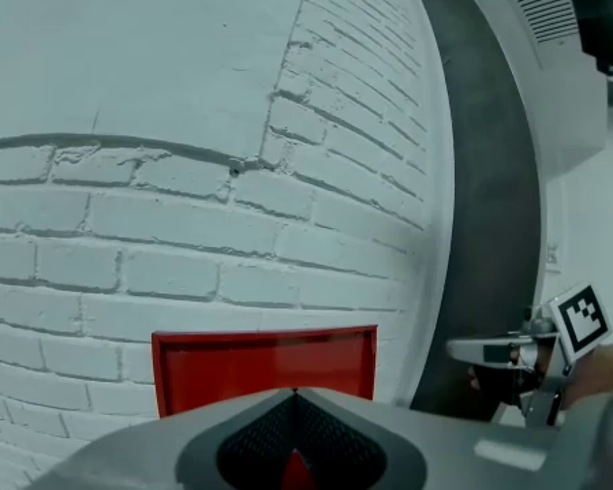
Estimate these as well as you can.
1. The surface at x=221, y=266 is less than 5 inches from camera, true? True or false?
False
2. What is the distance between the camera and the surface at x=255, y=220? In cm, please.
26.9 centimetres
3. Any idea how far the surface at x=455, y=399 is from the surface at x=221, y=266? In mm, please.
550 millimetres
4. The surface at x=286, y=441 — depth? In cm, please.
7.3 centimetres
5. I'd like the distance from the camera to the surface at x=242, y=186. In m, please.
0.261 metres
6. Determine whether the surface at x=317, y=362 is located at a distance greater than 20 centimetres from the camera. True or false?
True
